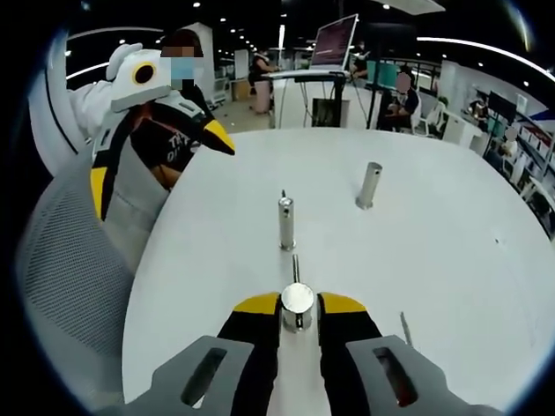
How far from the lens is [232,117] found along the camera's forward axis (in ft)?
11.425

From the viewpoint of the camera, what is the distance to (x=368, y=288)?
0.517 ft

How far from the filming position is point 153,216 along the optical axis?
0.262 meters

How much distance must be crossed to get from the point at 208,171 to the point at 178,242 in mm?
173

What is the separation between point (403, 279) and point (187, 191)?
341 mm

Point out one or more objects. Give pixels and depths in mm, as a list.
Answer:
- loose cotter pin [405,329]: 117 mm

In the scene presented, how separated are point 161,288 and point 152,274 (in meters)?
0.026

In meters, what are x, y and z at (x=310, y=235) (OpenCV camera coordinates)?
(0.038, 0.032, 0.214)

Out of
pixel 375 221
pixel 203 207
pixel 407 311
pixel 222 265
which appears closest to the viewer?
pixel 407 311

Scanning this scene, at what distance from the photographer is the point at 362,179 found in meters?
0.297

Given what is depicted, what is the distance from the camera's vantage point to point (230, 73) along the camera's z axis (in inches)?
159.92

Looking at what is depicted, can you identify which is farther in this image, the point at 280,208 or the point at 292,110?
the point at 292,110

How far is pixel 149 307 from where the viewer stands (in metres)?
0.148

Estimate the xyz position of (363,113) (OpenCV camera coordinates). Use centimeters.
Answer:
(90.7, -103.1, 167.7)

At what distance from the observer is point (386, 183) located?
0.939 feet

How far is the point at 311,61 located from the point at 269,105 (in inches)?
114.16

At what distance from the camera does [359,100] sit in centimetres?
157.8

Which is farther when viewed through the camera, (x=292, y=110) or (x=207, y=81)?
(x=207, y=81)
